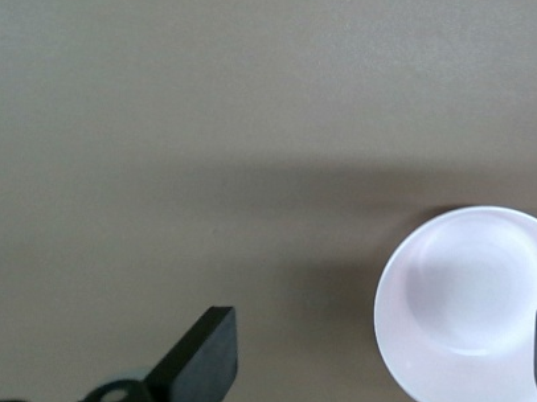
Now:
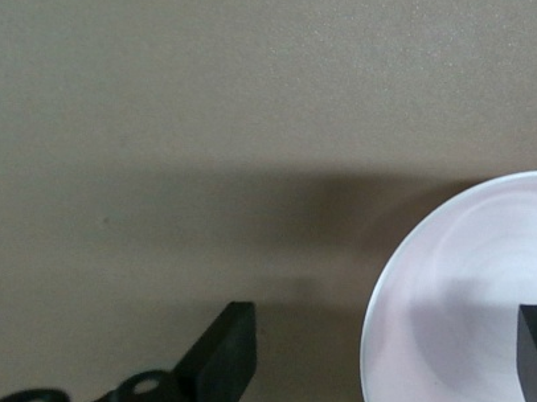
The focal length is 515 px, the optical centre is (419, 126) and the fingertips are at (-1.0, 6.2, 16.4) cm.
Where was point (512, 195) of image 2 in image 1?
[473, 215]
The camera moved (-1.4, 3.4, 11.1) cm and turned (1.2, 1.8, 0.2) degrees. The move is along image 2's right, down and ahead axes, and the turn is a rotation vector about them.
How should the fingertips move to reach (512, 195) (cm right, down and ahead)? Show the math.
In image 1: (473, 215)
Lens distortion: small
With the camera's turn undone = (473, 215) rotated by (-1.2, -1.8, -0.2) degrees = (457, 226)
Shift in x = 457 - 512 = -55 px
Pixels from centre = 457 - 419 = 38 px
Depth = (focal length × move right - pixels from centre × move ahead) / shift = (515 × (-1.4) - 38 × 11.1) / (-55) = (-721 - 421.8) / (-55) = -1142.8 / (-55) = 20.8 cm
Right of the camera = (x - centre x) × depth / focal length = (512 - 419) × 20.8 / 515 = 3.8 cm
Down from the camera = (y - centre y) × depth / focal length = (195 - 126) × 20.8 / 515 = 2.8 cm
From the fingertips = (right, down, depth) - fingertips = (3.8, 2.8, 20.8) - (-1.0, 6.2, 16.4) = (4.8, -3.4, 4.4) cm
Would closing now pinch that exact spot? no
